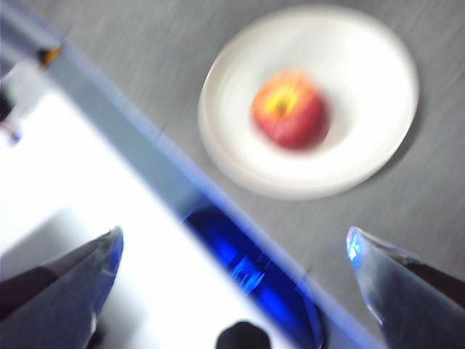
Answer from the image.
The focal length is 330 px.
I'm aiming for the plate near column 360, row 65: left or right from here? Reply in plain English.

Right!

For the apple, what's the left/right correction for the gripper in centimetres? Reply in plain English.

My estimate is 4.1 centimetres to the right.

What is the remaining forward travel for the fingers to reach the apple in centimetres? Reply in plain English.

Around 15.4 centimetres forward.

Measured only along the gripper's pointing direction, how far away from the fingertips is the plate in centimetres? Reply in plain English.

22.6 centimetres in the pointing direction.

